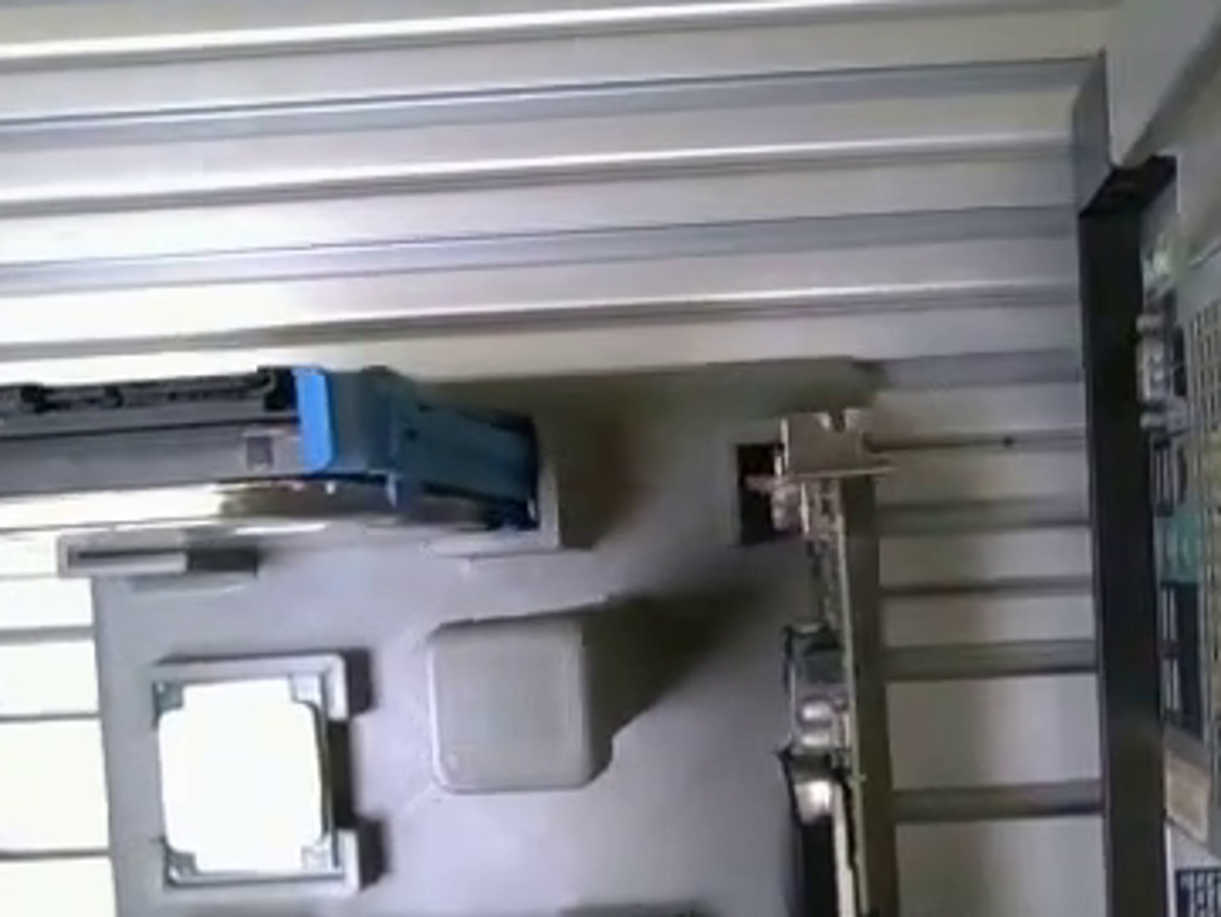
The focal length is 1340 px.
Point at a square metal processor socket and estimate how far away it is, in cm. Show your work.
Position in the image: (245, 729)
Edge pixels: (251, 658), (261, 884)
Size in the image = sqrt((261 - 251)^2 + (884 - 658)^2) = 226 px
Physical size ≈ 6.0 cm
Distance = focal length * physical size / size in the image = 1340 * 6.0 / 226 = 35.6 cm
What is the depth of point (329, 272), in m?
0.37
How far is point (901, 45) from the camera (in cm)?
36.2
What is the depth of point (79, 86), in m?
0.37
